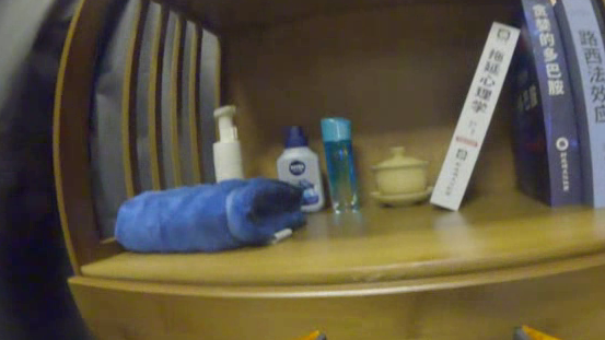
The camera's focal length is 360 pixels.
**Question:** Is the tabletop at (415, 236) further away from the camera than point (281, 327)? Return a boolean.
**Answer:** true

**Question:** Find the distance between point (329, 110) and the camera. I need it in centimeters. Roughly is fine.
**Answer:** 57cm

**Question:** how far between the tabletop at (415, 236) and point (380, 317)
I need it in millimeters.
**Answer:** 102mm

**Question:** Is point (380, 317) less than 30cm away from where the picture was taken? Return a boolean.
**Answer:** true

